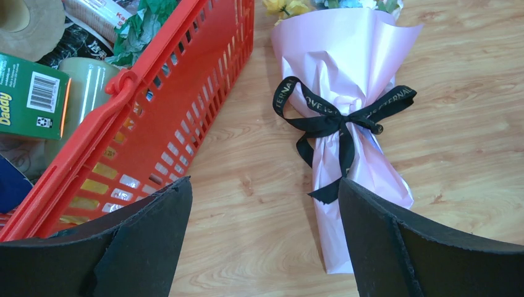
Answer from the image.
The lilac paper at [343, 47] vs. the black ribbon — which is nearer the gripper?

The black ribbon

